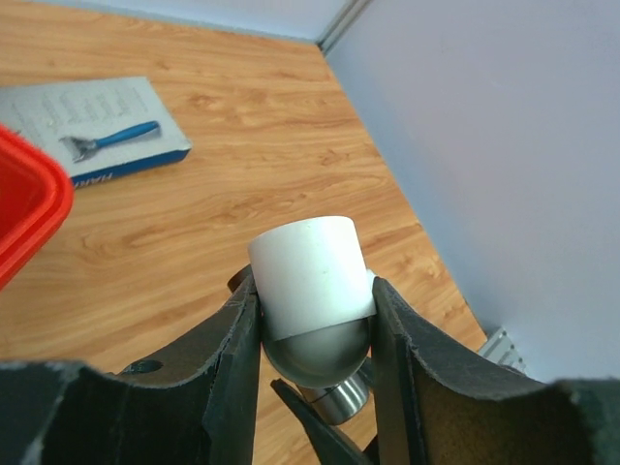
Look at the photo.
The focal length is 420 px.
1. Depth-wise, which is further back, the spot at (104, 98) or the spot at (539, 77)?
the spot at (539, 77)
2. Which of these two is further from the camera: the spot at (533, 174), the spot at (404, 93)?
the spot at (404, 93)
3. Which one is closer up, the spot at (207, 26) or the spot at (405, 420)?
the spot at (405, 420)
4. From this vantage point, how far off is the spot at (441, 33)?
0.786 m
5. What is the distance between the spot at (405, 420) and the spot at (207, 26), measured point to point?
0.771 m
